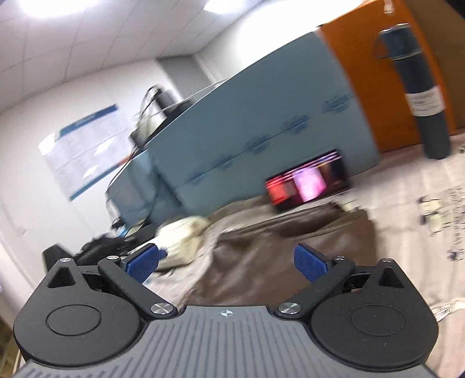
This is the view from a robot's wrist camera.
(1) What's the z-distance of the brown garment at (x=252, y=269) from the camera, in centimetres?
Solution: It's roughly 28.0 centimetres from the lens.
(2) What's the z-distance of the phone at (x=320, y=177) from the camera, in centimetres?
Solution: It's roughly 35.9 centimetres from the lens.
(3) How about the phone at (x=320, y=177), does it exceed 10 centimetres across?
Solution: No.
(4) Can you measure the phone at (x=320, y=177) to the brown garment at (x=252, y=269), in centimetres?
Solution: About 20.2 centimetres, straight-line.
